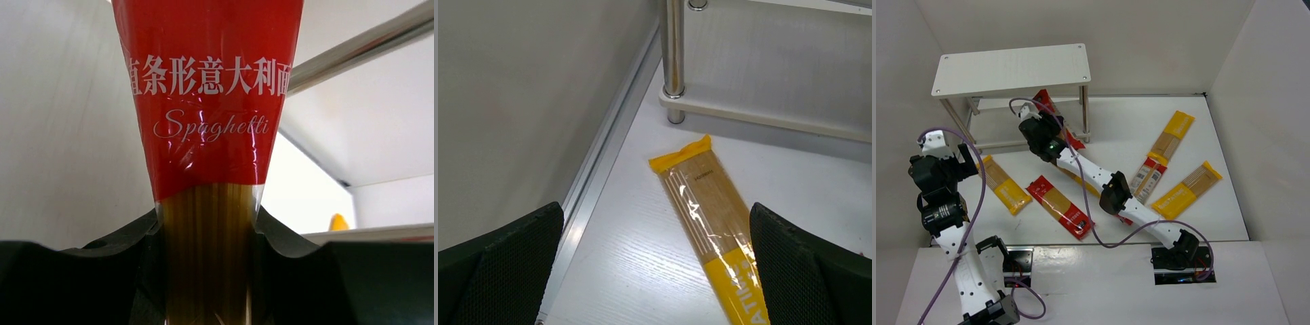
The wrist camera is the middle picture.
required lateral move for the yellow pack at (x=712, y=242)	Right.
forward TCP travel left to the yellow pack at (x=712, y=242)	3.9 inches.
